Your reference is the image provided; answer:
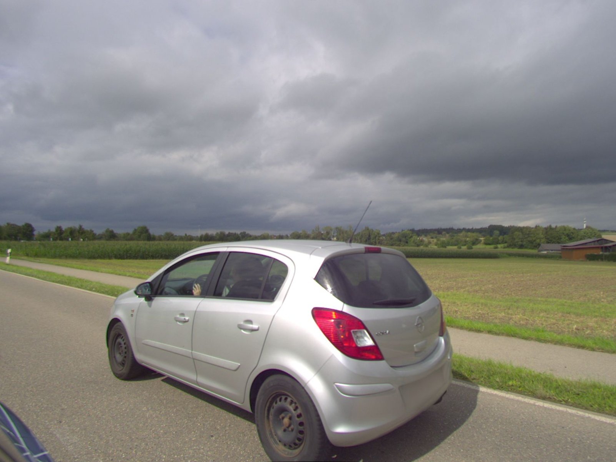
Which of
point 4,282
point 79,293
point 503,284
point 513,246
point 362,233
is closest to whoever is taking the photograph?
point 513,246

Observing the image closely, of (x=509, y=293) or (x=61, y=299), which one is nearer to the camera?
(x=61, y=299)

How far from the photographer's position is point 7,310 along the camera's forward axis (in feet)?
27.0

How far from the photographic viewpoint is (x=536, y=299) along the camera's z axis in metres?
19.2

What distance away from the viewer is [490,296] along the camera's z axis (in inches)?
790

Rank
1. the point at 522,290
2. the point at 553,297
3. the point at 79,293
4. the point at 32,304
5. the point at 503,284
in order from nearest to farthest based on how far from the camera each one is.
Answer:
the point at 32,304 < the point at 79,293 < the point at 553,297 < the point at 522,290 < the point at 503,284

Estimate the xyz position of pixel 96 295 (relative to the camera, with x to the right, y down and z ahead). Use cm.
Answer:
(-581, 174, 1071)

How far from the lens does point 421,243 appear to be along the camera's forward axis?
2127 millimetres

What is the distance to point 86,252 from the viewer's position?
54.0m

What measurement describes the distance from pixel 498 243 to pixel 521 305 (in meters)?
16.9

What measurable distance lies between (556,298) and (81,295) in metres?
22.1

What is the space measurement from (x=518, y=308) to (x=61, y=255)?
55895 mm

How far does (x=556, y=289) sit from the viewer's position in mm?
25061

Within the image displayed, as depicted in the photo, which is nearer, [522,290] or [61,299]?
[61,299]

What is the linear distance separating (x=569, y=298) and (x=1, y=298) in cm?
2376

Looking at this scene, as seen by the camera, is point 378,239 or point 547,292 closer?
point 378,239

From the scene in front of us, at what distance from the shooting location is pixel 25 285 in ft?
44.3

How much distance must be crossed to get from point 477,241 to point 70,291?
41.4 ft

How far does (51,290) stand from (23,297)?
5.48ft

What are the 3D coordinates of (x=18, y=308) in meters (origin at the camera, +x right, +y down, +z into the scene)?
(-6.31, 1.64, 8.50)

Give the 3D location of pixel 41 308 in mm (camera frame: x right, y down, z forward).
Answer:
(-5823, 1644, 8505)

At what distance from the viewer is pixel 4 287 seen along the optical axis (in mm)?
12492

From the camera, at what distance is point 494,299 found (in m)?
19.3
